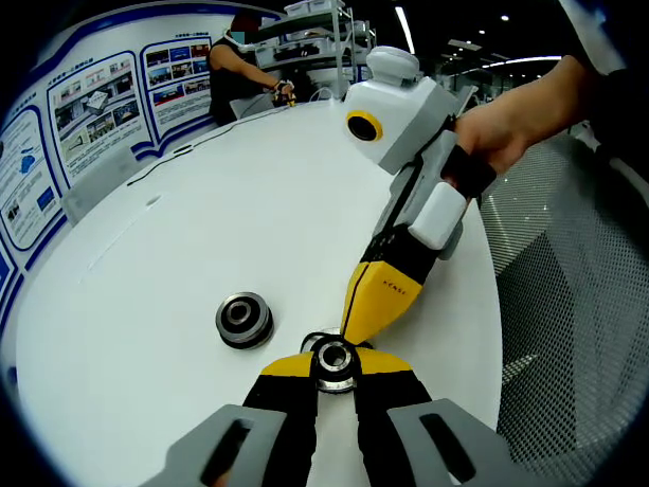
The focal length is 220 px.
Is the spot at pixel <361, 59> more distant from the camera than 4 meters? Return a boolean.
false
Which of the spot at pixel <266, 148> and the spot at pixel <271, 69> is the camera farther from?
spot at pixel <271, 69>
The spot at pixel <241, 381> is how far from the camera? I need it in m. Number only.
0.126
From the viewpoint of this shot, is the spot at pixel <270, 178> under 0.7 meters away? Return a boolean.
true
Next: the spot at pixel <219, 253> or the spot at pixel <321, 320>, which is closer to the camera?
spot at pixel <321, 320>
